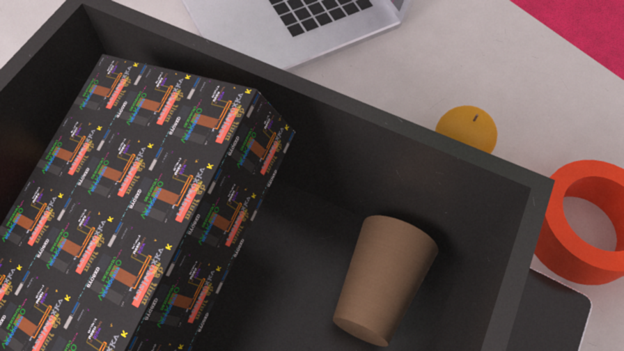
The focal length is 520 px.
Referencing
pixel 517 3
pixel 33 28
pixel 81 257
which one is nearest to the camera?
pixel 81 257

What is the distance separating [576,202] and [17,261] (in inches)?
20.21

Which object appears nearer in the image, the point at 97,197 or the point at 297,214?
the point at 97,197

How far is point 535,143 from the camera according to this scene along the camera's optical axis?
0.572 metres

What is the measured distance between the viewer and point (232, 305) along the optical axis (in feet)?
1.574

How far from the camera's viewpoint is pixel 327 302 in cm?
48.3

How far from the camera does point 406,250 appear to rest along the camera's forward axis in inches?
17.18

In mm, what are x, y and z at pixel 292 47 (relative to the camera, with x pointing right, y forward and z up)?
(-23, 607, 151)

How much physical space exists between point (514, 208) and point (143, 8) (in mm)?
500

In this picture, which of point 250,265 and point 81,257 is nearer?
point 81,257

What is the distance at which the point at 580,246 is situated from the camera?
0.468 metres

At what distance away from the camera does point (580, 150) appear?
0.570m

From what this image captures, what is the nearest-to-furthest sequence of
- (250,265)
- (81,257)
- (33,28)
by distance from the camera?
(81,257), (250,265), (33,28)

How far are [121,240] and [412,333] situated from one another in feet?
0.917

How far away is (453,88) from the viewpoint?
603mm

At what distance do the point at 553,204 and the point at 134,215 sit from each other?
37.4 centimetres

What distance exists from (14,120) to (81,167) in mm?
91

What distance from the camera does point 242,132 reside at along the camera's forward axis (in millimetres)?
325

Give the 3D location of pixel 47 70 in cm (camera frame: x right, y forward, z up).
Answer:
(-21.1, 41.4, 8.4)

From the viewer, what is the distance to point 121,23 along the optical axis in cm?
41.8

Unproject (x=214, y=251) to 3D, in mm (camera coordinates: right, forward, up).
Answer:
(-62, 333, -49)

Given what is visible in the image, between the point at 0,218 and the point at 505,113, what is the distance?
515 mm
